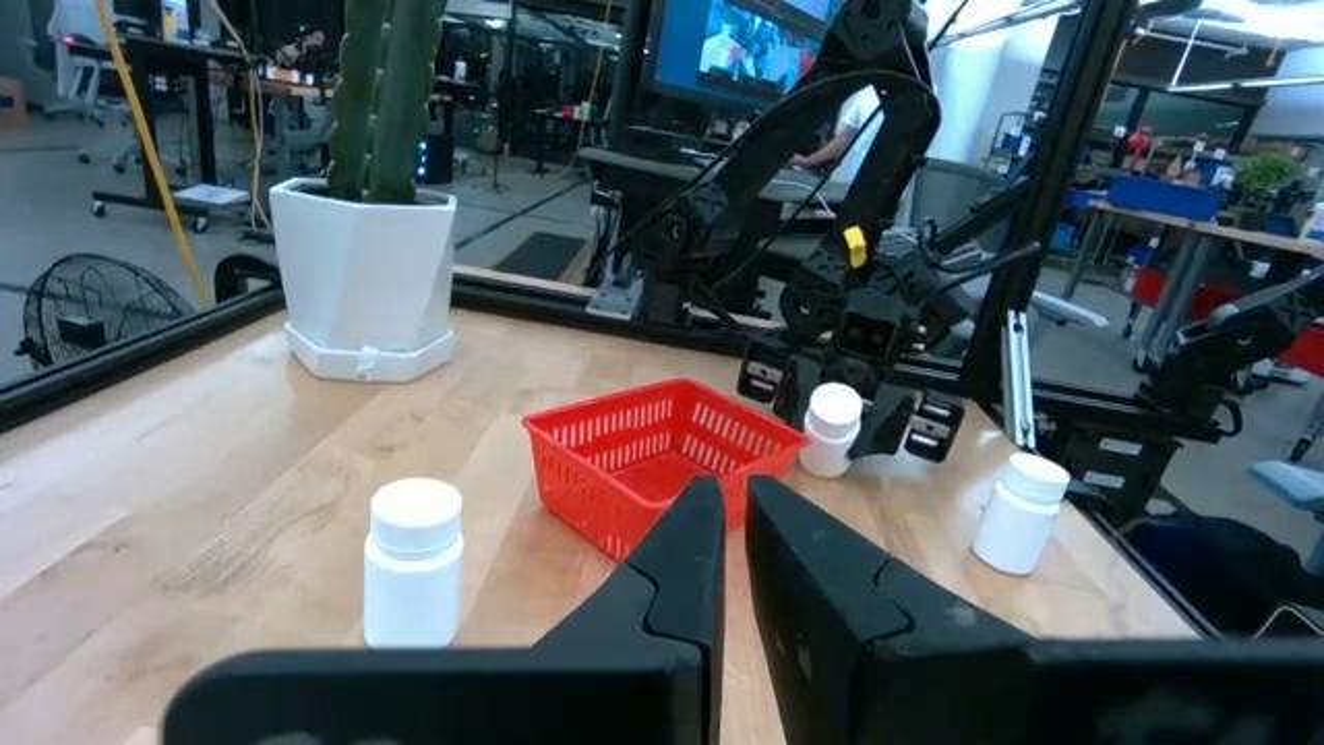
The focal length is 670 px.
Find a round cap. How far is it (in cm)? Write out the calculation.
Pixel: (416, 503)
Edges: (371, 515), (460, 515)
Span in the image = 460 - 371 = 89 px
Actual span: about 3.4 cm
Depth = focal length * actual span / span in the image = 670 * 3.4 / 89 = 25.6 cm
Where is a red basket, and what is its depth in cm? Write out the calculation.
Pixel: (627, 443)
Edges: (540, 496), (795, 432)
Span in the image = sqrt((795 - 540)^2 + (496 - 432)^2) = 263 px
Actual span: about 17.0 cm
Depth = focal length * actual span / span in the image = 670 * 17.0 / 263 = 43.3 cm
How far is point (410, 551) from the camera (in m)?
0.271
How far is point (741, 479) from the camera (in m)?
0.394
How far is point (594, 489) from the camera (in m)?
0.363
